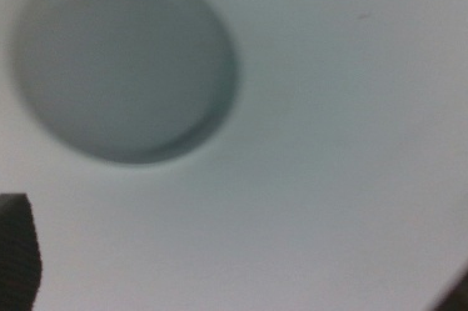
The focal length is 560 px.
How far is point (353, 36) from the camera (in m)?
0.56
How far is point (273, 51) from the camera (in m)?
0.53
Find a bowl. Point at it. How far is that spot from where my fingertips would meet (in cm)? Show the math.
Where the fingertips would meet: pixel (257, 224), depth ≈ 11.9 cm
Bowl: pixel (124, 65), depth ≈ 48.5 cm
Forward = object depth - fingertip depth = 48.5 - 11.9 = 36.6 cm
Right of the fingertips ≈ -10.3 cm
Down from the fingertips ≈ -4.9 cm
Straight-line distance = √(forward² + right² + down²) = √(36.6² + (-10.3)² + (-4.9)²) = 38.3 cm
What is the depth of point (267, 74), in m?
0.52
